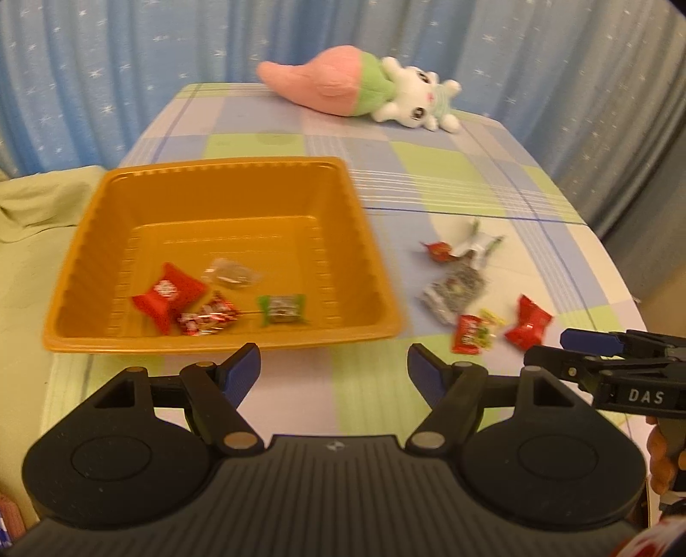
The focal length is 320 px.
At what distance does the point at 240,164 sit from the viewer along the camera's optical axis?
1.019 feet

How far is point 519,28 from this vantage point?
1.726 ft

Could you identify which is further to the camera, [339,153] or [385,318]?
[339,153]

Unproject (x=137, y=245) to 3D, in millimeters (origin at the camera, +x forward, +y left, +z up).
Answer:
(303, 217, 29)

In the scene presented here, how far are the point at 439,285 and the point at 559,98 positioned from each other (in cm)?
93.7

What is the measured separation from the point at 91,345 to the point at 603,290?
64.1cm

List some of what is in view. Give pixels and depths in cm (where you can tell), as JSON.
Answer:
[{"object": "red packet", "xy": [169, 295], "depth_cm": 24.6}, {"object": "pale green cushion", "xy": [39, 201]}, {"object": "orange plastic basket", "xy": [223, 175], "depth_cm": 31.3}, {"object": "green candy", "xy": [282, 309], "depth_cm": 27.0}]

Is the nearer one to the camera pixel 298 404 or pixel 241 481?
pixel 241 481

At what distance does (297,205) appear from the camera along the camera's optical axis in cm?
35.5

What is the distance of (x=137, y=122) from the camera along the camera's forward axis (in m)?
0.686

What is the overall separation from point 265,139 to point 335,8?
0.475m

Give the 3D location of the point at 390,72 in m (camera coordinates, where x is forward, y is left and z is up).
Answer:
(0.493, -0.100, 0.360)

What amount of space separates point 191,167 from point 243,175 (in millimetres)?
57

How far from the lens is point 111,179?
273 mm

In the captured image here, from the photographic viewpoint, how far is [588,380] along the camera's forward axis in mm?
131

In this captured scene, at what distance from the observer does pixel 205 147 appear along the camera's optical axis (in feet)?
1.402

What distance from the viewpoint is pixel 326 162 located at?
331 millimetres

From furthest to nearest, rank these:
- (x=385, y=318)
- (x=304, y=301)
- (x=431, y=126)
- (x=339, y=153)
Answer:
(x=431, y=126)
(x=339, y=153)
(x=304, y=301)
(x=385, y=318)
